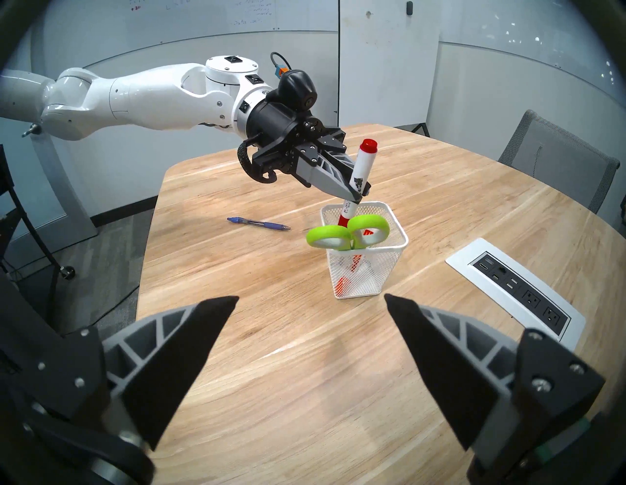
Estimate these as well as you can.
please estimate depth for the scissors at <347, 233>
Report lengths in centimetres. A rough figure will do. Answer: 22
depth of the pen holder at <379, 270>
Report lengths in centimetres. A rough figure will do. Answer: 30
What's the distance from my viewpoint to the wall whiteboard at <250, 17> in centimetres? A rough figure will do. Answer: 149
